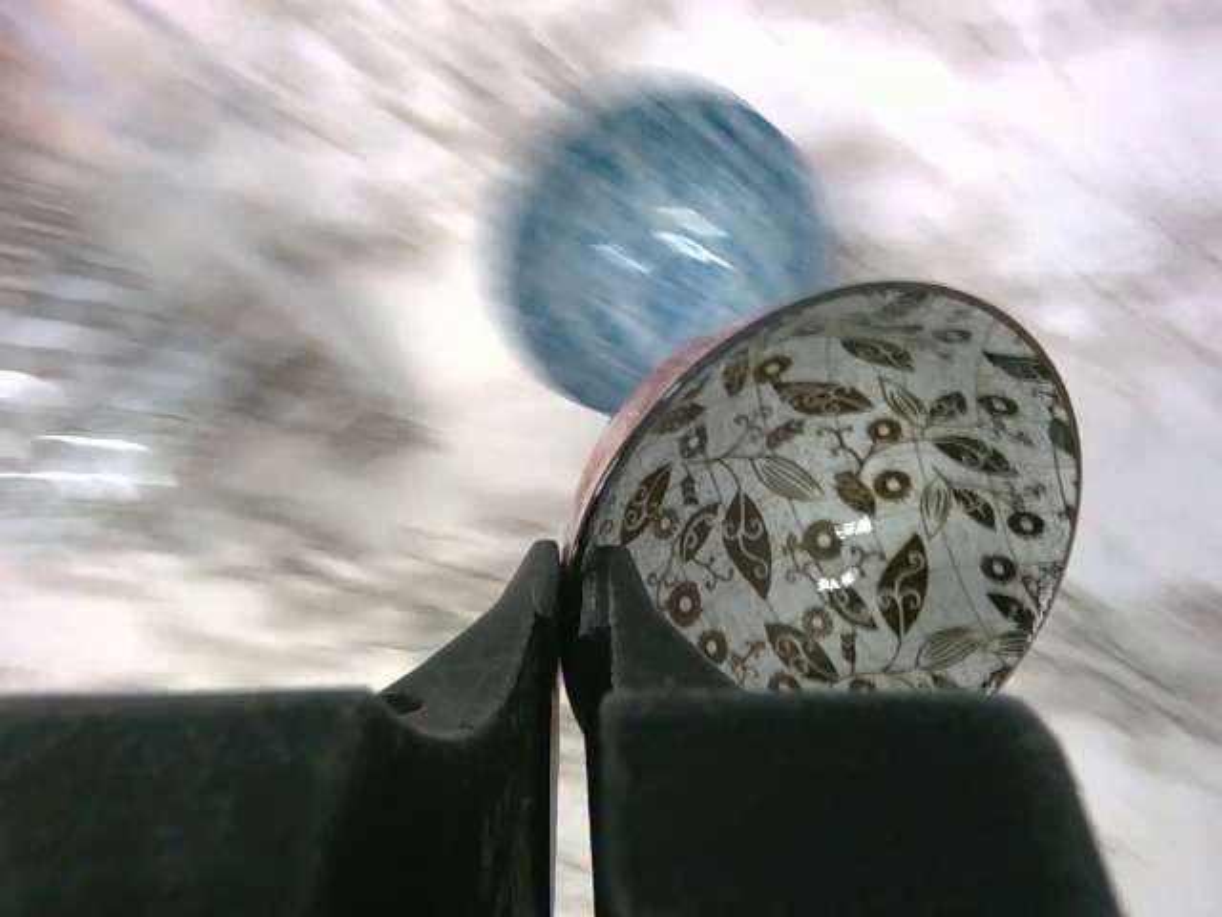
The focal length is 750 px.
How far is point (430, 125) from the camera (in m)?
0.367
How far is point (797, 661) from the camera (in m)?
0.181
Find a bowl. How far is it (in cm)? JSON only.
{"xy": [663, 220], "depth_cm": 31.5}
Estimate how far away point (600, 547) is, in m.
0.136
